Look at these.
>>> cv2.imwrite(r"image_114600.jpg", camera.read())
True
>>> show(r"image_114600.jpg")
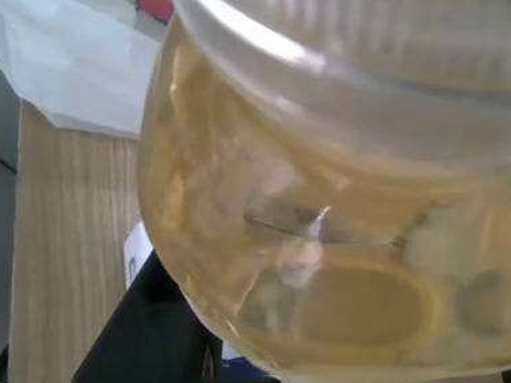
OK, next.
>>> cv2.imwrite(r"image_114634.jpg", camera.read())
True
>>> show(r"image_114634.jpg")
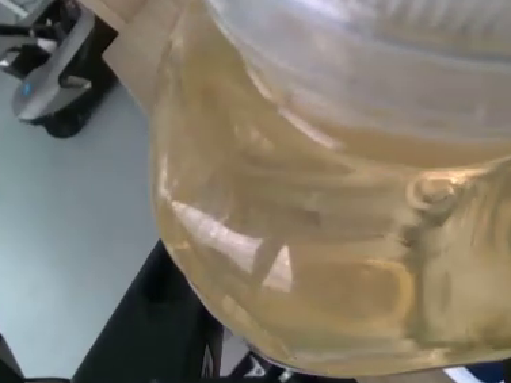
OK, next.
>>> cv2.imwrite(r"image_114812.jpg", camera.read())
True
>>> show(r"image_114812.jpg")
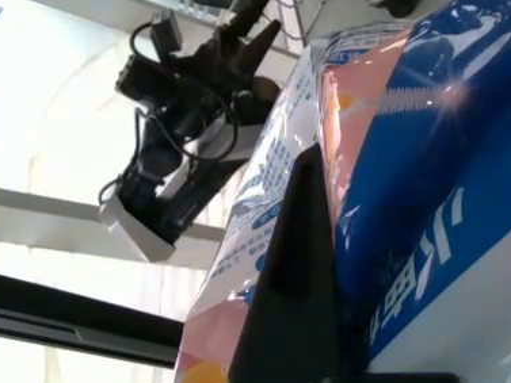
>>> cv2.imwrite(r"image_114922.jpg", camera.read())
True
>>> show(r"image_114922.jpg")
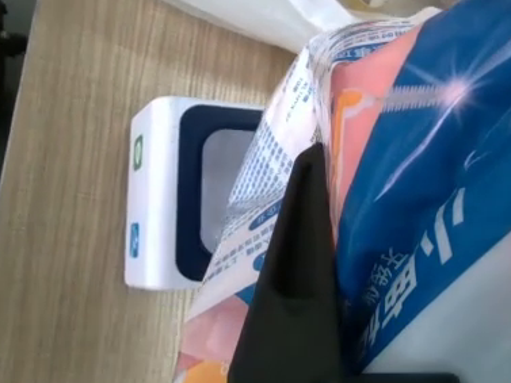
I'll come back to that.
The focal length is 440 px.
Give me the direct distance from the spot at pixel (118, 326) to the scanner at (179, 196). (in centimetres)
9 centimetres

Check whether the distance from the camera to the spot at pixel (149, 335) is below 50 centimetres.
Yes

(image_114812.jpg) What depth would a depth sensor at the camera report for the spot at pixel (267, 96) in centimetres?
57 centimetres

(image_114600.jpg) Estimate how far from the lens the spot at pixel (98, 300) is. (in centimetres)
26 centimetres

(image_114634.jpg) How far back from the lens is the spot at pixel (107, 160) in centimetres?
179 centimetres

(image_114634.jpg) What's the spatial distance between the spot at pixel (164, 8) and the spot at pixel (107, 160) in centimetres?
120 centimetres

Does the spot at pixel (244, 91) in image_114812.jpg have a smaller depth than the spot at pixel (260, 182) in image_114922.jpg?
No

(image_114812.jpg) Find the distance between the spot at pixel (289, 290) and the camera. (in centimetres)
8 centimetres

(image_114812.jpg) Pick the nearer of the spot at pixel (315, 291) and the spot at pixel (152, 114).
The spot at pixel (315, 291)

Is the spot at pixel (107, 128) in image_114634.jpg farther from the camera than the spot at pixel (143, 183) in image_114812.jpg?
Yes

